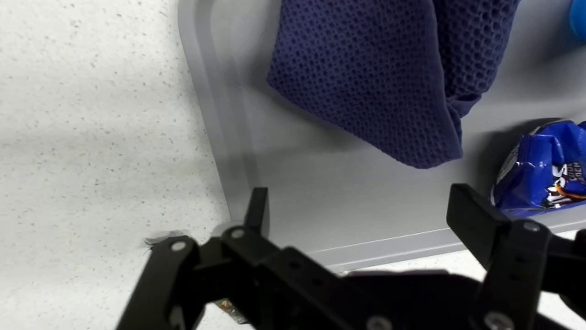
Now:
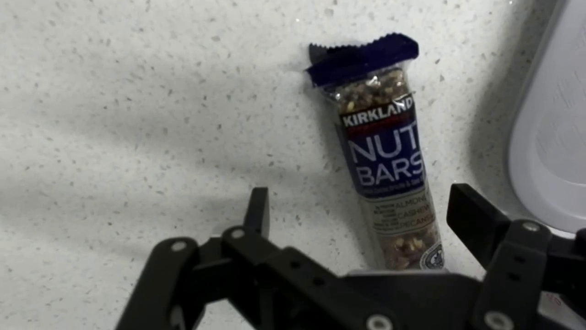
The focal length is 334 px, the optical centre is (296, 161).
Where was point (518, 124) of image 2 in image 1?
hidden
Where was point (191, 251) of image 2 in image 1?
on the gripper
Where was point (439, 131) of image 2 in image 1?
hidden
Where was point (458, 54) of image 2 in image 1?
[211, 223]
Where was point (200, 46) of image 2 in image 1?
[99, 250]
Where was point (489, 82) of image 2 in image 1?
hidden
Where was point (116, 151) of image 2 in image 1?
[79, 297]
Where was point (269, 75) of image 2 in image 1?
[135, 252]
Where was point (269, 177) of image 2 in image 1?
hidden
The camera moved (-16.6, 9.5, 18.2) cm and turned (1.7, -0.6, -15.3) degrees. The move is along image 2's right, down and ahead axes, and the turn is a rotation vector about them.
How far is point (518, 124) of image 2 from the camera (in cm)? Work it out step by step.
In image 1: hidden, so can't triangulate
Estimated depth: about 14.2 cm
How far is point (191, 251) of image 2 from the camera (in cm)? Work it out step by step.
In image 1: it moves with the camera, so can't triangulate
Estimated depth: about 10.3 cm
